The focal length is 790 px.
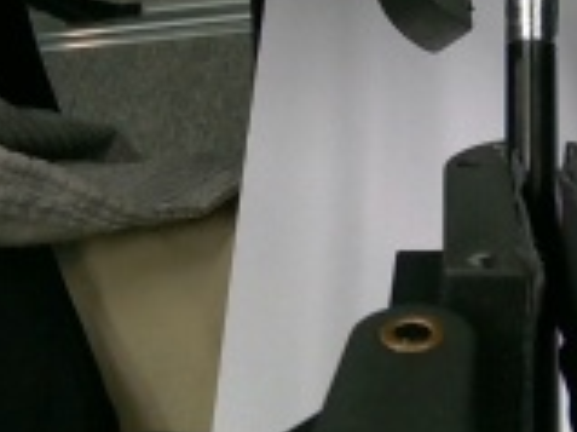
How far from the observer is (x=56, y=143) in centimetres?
44.8

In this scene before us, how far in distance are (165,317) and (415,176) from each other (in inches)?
6.39

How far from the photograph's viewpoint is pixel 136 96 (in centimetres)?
118.6

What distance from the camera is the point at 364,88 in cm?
26.7

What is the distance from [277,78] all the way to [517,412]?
218mm

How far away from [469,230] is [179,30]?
1.205 m

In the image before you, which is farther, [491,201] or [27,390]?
[27,390]

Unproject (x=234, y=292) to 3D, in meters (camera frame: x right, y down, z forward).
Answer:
(-0.014, 0.021, 0.236)

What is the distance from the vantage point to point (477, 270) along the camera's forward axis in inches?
2.88

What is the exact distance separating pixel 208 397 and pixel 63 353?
0.061m

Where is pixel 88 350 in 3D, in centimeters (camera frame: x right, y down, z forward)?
(-8.0, 5.5, 36.1)

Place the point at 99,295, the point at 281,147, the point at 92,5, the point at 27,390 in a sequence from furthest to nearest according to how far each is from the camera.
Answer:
the point at 92,5
the point at 99,295
the point at 27,390
the point at 281,147

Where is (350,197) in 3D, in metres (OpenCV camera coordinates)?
(0.020, -0.006, 0.244)

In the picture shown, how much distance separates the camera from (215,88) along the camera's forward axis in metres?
1.154

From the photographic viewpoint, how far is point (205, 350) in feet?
1.165

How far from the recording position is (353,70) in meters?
0.274

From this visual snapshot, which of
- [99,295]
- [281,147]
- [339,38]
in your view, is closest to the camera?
[281,147]

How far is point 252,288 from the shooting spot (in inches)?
9.27

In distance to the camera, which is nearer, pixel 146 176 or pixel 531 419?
pixel 531 419

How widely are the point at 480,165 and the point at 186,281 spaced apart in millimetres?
285

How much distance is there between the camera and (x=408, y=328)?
7.2cm

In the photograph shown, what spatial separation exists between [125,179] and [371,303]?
7.66 inches
